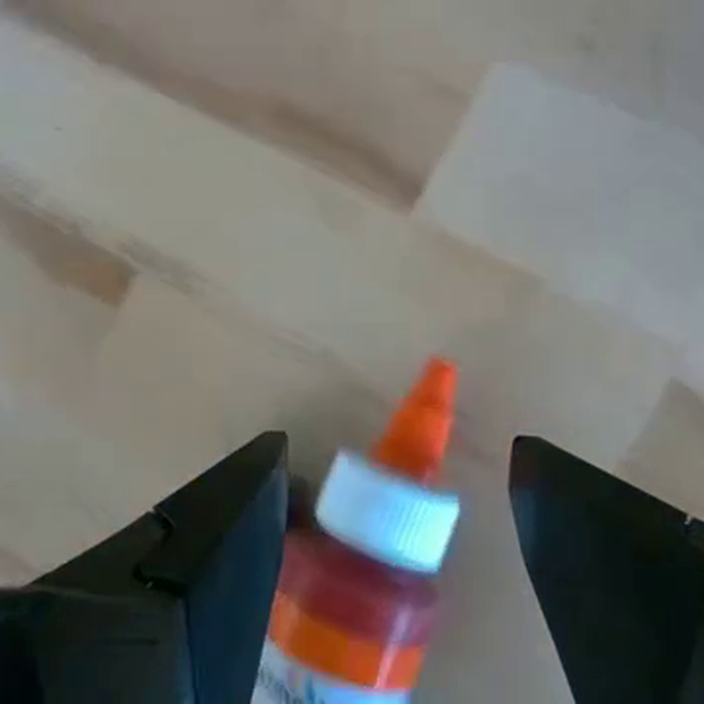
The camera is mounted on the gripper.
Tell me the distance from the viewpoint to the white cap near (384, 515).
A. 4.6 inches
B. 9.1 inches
A. 4.6 inches
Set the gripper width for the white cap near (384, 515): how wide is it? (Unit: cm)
1.6 centimeters
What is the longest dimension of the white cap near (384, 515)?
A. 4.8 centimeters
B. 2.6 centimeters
B. 2.6 centimeters
